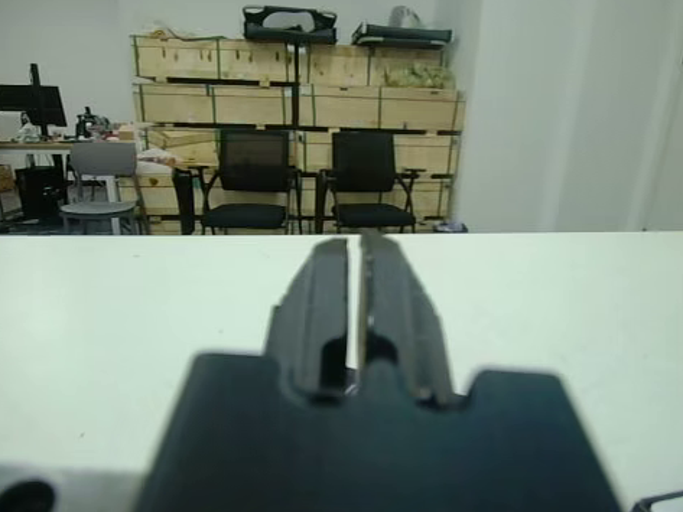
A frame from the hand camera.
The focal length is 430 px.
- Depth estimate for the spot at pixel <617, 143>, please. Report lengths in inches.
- Estimated at 105.1 in.
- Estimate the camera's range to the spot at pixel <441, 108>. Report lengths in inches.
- 105.8 in or so.
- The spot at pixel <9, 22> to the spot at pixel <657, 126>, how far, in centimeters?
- Close to 457.6 cm.
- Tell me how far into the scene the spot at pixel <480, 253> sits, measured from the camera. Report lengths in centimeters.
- Approximately 58.3 cm.
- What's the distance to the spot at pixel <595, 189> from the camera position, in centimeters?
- Somewhere near 273.7 cm.
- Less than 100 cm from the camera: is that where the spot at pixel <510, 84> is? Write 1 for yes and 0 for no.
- 0
